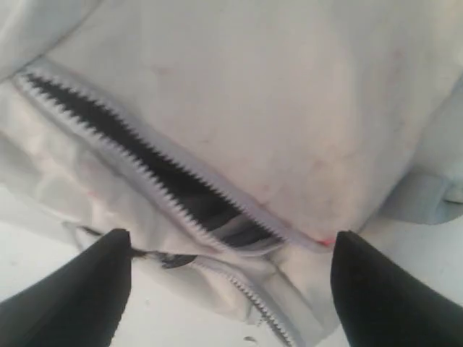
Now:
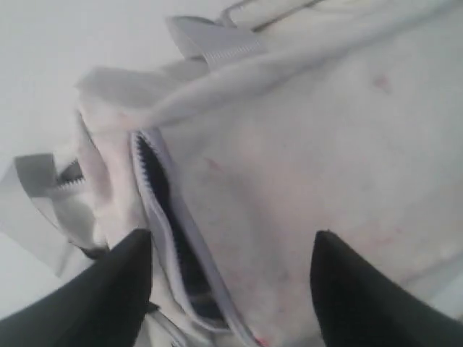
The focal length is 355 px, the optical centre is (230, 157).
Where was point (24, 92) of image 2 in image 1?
out of view
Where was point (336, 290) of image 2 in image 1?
on the gripper
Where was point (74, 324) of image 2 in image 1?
on the gripper
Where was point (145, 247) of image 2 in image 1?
on the gripper
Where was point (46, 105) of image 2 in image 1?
out of view
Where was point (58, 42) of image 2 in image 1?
out of view
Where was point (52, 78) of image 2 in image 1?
out of view
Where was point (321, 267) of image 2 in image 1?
on the gripper
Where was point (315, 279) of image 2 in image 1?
on the gripper
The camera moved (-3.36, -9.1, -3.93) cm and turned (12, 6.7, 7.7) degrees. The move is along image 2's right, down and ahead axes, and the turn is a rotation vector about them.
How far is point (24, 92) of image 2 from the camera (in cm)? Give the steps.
Same point in image 1: out of view, so can't triangulate
Estimated depth ≈ 31.1 cm
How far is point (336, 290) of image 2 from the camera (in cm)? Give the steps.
Same point in image 1: it moves with the camera, so can't triangulate
Estimated depth ≈ 9.8 cm
